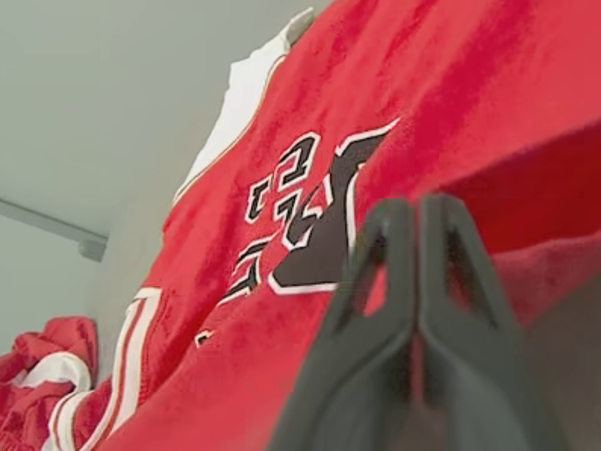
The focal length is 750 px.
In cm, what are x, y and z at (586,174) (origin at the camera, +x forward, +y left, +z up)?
(16.9, -6.7, 1.2)

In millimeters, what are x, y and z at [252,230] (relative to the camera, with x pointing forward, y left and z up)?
(368, 22, -2)

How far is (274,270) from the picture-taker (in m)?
0.312

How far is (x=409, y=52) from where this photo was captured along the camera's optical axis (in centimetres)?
28.5

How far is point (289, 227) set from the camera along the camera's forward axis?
31.7cm

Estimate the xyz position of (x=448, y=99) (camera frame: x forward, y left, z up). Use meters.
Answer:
(0.237, -0.048, 0.041)

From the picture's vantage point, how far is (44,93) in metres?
1.155

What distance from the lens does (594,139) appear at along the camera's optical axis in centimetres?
16.4

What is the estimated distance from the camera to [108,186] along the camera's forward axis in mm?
1361

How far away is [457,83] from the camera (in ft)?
0.772

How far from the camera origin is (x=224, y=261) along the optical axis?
0.387 metres

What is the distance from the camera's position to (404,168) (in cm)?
24.4
